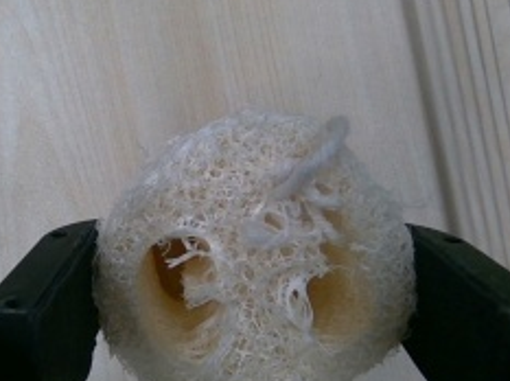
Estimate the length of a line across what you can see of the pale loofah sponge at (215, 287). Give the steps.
True size ≈ 5.7 cm
Edges: (111, 343), (387, 196)
Size in pixels = √((387 − 111)² + (343 − 196)²) = 313 px
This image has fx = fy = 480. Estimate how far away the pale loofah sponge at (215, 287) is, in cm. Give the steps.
Depth = focal length × true size / size in pixels = 480 × 5.7 / 313 = 8.7 cm
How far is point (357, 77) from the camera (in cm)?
16.5
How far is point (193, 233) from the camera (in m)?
0.080
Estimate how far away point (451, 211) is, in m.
0.166
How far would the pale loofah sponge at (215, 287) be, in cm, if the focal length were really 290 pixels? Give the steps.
Depth = focal length × true size / size in pixels = 290 × 5.7 / 313 = 5.3 cm
